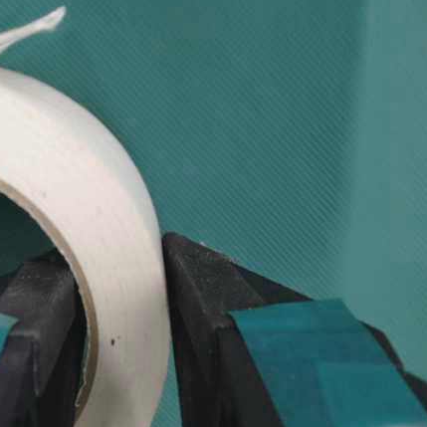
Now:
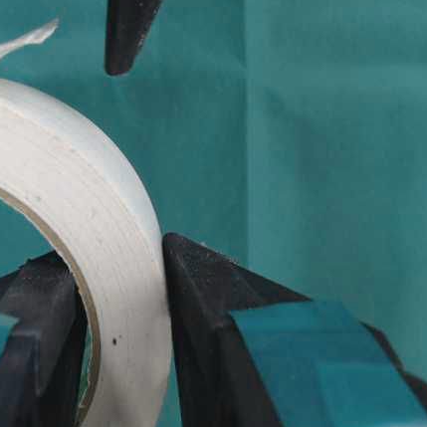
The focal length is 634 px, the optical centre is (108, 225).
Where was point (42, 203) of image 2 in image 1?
moved
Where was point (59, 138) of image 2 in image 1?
moved
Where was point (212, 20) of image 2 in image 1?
out of view
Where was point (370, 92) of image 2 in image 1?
out of view
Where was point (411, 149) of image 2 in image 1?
out of view
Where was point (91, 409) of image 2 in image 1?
moved
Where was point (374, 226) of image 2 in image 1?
out of view
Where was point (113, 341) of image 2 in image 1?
moved
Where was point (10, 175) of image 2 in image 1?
moved
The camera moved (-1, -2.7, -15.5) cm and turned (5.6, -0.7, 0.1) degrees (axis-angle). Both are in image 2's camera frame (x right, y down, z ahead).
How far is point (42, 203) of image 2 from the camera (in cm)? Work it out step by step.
Match in image 1: it moved, so can't triangulate
Depth: about 11.8 cm
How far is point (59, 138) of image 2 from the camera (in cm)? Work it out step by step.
Match in image 1: it moved, so can't triangulate
Depth: about 11.4 cm
